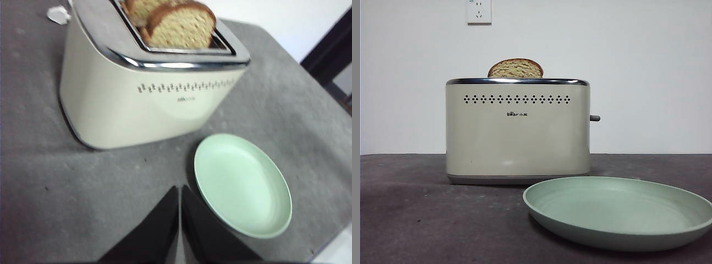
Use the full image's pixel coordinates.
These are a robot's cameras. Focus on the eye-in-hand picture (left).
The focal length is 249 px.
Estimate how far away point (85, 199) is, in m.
0.34
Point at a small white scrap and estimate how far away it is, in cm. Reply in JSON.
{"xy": [58, 13], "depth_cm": 53.3}
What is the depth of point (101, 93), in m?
0.29
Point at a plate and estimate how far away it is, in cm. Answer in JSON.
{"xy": [241, 184], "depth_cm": 46.9}
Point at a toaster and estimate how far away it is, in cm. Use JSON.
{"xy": [138, 99], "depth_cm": 30.5}
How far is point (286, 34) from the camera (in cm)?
134.6
